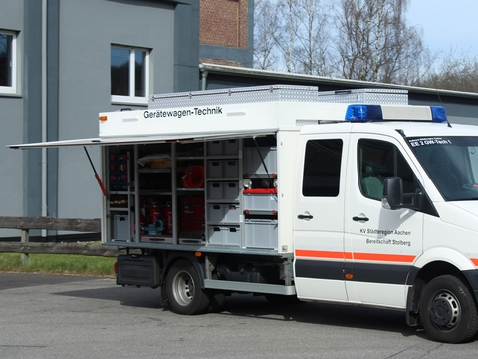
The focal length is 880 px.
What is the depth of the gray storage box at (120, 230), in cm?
1322.7
